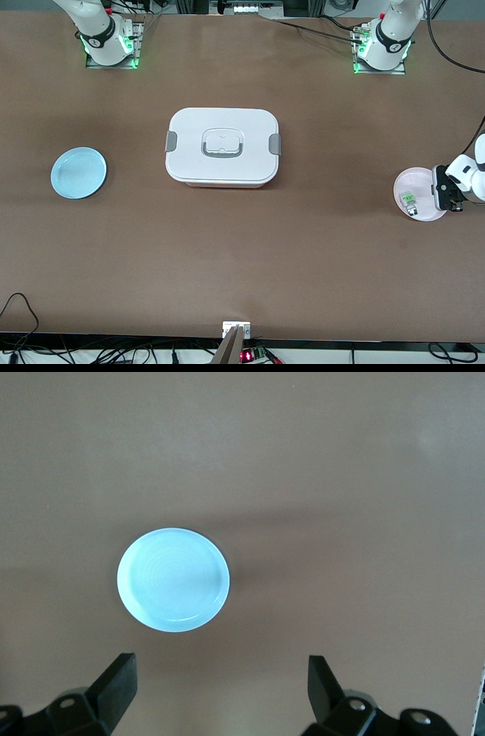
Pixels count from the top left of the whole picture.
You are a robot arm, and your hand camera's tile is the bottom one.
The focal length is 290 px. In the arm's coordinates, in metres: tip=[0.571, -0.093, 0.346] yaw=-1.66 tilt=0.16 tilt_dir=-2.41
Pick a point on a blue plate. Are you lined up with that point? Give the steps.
Blue plate: at (172, 578)
Where the gripper would land: (211, 546)
Error right in the image ≈ -0.070 m
Error up in the image ≈ -0.055 m
Image right, in the arm's axes = (cos(yaw), sin(yaw)) = (cos(-1.66), sin(-1.66)) = (-0.089, -0.996)
Image up, in the arm's axes = (-sin(yaw), cos(yaw)) = (0.996, -0.089)
Move = error right * image right + error up * image up = -0.070 * (-0.089, -0.996) + (-0.055) * (0.996, -0.089) = (-0.049, 0.075) m
Target = tip + move = (0.571, -0.093) + (-0.049, 0.075) = (0.522, -0.018) m
Length of the move = sqrt((-0.049)^2 + 0.075^2) = 0.090 m
Lined up (within 0.02 m)? 0.090 >= 0.02, so no
